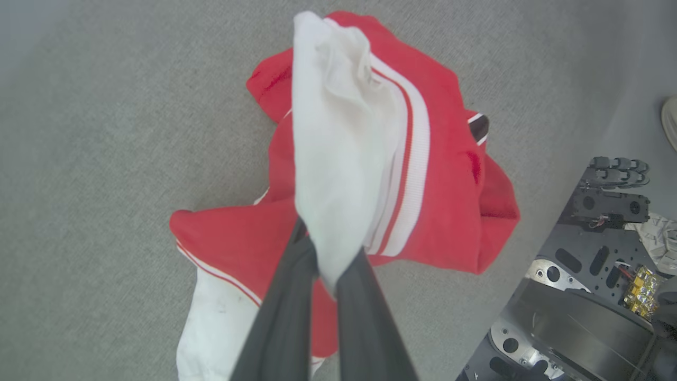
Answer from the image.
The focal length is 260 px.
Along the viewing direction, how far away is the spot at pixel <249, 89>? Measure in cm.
20.7
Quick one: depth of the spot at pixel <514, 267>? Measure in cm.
23.5
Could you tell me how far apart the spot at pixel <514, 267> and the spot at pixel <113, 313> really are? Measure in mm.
344
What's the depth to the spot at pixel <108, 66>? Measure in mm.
216
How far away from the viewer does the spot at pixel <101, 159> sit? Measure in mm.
206
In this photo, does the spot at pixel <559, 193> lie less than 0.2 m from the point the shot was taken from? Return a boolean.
false
